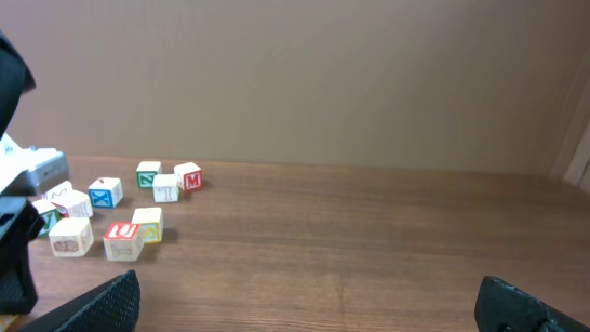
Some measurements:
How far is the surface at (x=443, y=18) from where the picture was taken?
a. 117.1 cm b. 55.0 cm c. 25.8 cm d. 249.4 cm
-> b
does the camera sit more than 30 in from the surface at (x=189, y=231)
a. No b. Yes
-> a
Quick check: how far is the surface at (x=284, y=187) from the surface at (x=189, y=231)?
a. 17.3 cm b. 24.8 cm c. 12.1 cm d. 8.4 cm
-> a
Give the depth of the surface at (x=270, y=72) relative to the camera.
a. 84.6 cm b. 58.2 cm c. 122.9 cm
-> b
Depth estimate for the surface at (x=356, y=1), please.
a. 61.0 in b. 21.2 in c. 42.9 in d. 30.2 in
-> b
